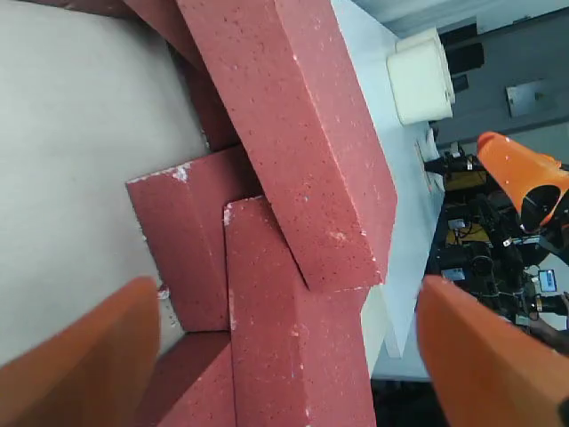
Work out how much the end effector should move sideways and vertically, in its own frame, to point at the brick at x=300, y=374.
Right 0.9 cm; down 11.4 cm.

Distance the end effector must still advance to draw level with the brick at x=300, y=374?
Approximately 10.0 cm.

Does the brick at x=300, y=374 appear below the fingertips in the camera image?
Yes.

